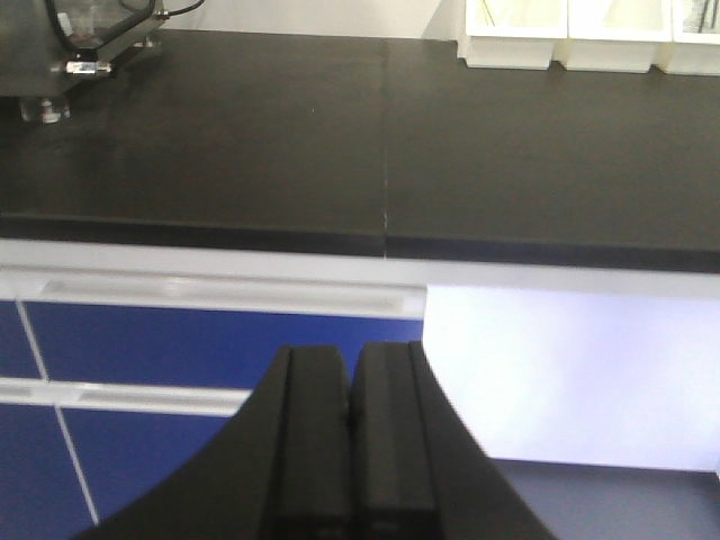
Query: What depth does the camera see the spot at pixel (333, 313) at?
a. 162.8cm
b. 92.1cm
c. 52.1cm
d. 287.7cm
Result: c
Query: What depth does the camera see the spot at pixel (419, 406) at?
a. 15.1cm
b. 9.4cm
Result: b
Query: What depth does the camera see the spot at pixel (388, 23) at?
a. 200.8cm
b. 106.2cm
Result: b
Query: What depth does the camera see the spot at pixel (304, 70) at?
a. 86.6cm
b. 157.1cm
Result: a
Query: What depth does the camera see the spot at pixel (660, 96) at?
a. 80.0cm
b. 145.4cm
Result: a
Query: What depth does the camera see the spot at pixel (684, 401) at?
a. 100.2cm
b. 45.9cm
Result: a
